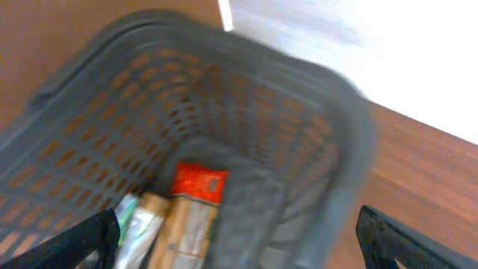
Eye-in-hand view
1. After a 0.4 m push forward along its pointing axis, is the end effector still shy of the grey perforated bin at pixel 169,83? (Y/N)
N
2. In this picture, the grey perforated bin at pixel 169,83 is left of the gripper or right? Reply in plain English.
It's left for the grey perforated bin at pixel 169,83.
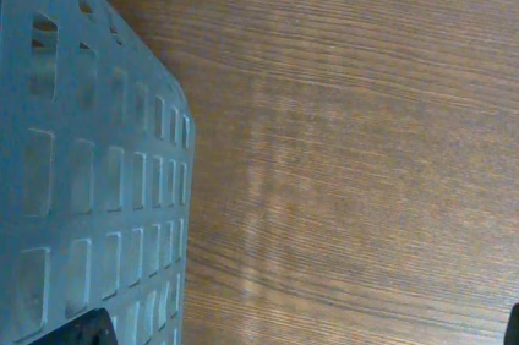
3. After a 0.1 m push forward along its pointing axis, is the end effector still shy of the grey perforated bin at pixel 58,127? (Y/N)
N
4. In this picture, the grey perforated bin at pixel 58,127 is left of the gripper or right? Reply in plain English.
It's left for the grey perforated bin at pixel 58,127.
